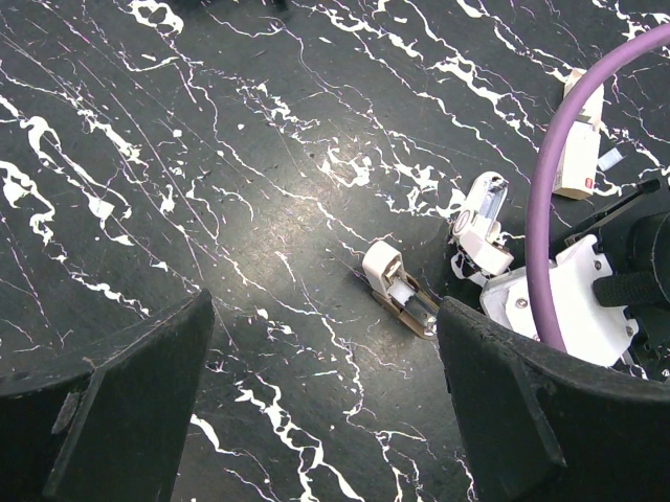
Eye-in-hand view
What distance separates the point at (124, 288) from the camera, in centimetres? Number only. 30.1
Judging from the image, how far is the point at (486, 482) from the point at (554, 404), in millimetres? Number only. 44
